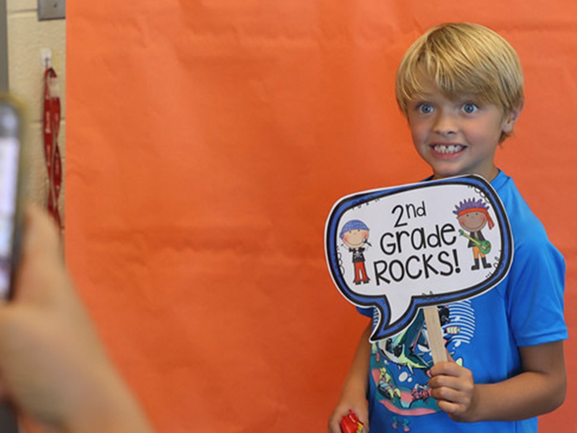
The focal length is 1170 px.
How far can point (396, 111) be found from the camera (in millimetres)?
1429

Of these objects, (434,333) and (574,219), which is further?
(574,219)

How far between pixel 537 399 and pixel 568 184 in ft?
1.05

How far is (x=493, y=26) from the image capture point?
142 cm

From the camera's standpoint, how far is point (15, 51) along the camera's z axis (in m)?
1.57

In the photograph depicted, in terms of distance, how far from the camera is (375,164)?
4.74 feet

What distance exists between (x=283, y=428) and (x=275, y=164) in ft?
1.10

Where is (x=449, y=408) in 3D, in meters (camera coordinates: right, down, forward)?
(0.17, 0.20, 1.22)

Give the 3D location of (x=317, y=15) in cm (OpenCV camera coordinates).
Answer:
(3, -24, 138)

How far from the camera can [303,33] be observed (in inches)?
54.4

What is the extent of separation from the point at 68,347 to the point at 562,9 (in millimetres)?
1108

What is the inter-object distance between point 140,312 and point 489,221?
1.45ft

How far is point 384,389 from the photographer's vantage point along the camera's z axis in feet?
4.27

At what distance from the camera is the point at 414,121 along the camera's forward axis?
134cm

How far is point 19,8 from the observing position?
5.13 feet

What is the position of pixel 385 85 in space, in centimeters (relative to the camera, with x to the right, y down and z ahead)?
(12, -16, 141)

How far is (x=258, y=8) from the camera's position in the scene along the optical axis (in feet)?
4.50

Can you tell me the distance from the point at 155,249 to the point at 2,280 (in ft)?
3.14

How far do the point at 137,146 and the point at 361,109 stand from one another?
273 millimetres
